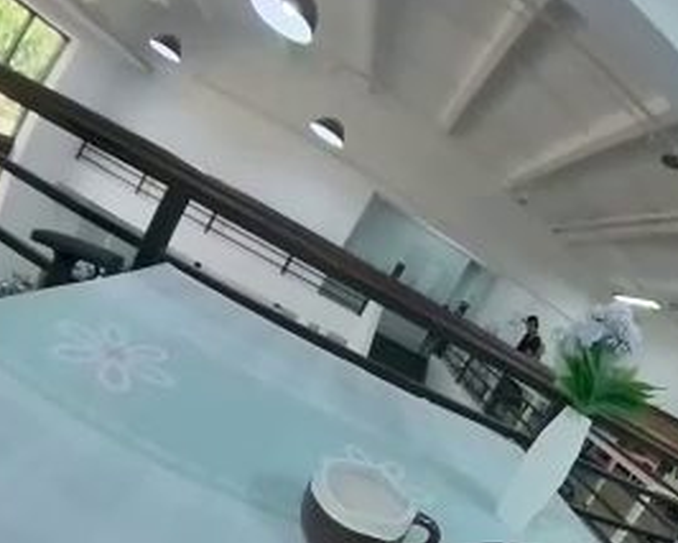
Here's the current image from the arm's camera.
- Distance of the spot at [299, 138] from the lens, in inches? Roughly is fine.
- 276 inches.
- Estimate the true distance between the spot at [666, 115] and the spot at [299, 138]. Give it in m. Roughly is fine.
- 5.68 metres.
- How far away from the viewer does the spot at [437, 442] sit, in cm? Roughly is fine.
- 71 centimetres.
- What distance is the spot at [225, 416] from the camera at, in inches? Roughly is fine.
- 19 inches.
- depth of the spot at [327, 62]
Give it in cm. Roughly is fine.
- 641 centimetres.
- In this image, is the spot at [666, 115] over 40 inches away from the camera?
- Yes.
